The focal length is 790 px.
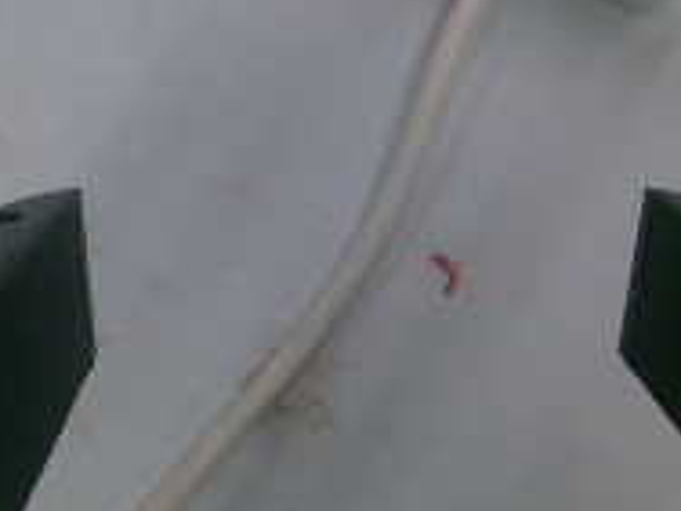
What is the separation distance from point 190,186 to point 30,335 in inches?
5.02

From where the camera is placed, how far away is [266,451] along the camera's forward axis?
20.7 centimetres

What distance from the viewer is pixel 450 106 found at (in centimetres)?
20.7

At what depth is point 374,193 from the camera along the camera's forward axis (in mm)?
208

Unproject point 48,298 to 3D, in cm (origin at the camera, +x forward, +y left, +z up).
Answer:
(9.3, 3.5, -0.5)

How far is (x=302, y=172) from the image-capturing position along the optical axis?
0.687 ft

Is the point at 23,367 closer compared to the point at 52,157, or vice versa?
the point at 23,367

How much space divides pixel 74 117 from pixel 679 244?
167mm

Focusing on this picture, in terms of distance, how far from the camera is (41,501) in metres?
0.211

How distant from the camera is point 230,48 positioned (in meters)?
0.212

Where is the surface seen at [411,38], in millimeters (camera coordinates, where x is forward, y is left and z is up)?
(209, -18, 58)

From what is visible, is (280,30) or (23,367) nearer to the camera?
(23,367)

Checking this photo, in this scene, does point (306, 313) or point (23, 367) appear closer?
point (23, 367)

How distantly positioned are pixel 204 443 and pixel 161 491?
17mm

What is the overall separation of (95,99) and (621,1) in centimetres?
14.1

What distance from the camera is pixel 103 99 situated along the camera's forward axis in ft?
0.704

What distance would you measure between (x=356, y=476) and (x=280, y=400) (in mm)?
27

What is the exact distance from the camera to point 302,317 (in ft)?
0.679

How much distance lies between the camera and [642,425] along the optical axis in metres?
0.200

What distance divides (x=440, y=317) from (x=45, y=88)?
12.6cm

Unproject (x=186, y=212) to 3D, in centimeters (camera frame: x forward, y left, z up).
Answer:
(21.1, 4.2, 1.2)
